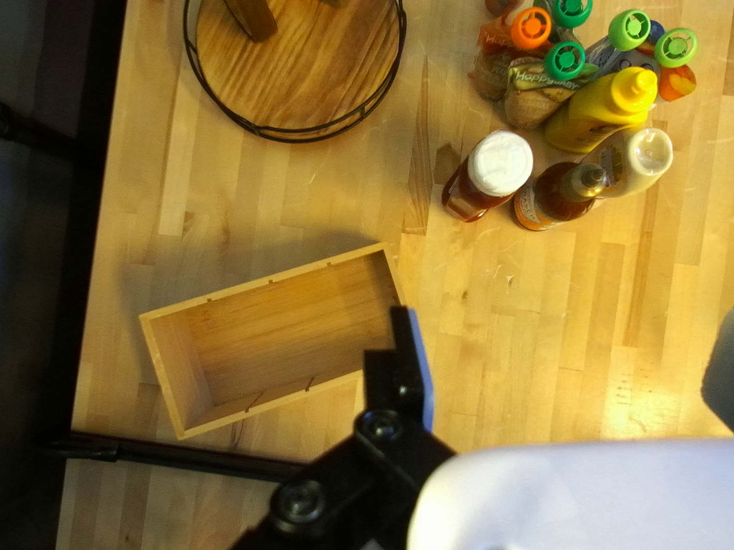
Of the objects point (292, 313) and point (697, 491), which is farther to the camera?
point (292, 313)

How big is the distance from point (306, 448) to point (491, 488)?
575 mm

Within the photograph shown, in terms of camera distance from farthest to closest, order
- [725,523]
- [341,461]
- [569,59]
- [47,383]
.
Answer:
[47,383], [569,59], [341,461], [725,523]

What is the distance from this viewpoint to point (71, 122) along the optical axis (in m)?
0.80

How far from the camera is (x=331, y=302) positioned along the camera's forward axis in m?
0.61

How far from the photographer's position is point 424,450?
9.8cm

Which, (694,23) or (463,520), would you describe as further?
(694,23)

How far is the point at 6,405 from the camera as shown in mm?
699

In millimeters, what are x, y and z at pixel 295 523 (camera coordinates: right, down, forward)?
(-12, 42, 90)

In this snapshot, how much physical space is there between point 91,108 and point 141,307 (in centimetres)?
40.2

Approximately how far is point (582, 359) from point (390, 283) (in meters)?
0.23

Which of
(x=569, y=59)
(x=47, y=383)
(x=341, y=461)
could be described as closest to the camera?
(x=341, y=461)

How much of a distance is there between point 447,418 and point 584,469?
56.1 centimetres

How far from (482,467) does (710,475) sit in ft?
0.10

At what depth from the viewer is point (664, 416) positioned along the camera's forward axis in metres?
0.62

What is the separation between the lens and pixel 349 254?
55.5 centimetres

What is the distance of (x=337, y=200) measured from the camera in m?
0.62

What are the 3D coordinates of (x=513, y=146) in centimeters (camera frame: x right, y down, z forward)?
(12.7, -11.2, 47.4)

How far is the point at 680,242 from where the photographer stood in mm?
622

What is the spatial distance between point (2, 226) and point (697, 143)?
2.786 feet

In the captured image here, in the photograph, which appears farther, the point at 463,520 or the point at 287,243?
the point at 287,243

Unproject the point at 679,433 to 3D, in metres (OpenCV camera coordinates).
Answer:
(0.354, 0.180, 0.617)

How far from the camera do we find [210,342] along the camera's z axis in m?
0.61
